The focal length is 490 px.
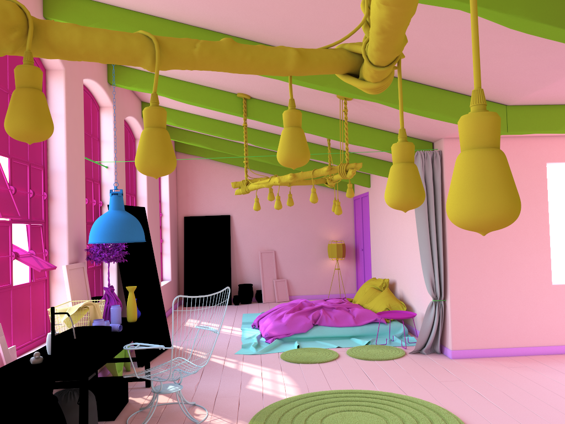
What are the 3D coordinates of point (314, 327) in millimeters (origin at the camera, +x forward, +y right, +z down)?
(7875, 511, 1761)

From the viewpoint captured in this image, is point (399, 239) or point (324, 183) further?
point (399, 239)

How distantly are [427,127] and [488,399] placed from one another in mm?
3256

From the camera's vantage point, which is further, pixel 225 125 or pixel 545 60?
pixel 225 125

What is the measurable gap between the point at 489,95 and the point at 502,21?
199 centimetres

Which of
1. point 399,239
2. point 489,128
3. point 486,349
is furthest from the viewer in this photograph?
point 399,239

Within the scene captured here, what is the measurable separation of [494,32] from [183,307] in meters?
9.69

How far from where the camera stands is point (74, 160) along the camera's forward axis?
5324 mm

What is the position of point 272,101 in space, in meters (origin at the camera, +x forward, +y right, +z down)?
(6.72, -0.14, -1.59)

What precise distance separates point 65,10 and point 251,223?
813cm

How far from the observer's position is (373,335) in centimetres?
786

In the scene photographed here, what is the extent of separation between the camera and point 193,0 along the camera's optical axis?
416 centimetres

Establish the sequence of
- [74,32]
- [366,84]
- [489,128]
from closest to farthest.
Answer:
[489,128] → [74,32] → [366,84]

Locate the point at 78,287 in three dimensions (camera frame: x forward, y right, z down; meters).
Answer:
(5.14, -2.15, 0.73)

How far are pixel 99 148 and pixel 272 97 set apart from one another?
2544 millimetres

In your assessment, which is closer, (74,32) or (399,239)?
(74,32)

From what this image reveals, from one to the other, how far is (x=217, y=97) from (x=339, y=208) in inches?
89.3

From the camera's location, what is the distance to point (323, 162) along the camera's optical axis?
10499mm

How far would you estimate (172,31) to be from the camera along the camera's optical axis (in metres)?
4.69

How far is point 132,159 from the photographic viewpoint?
8.80 m

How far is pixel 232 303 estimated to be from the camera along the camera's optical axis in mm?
12087

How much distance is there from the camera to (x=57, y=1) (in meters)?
4.64

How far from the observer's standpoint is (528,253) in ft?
21.5
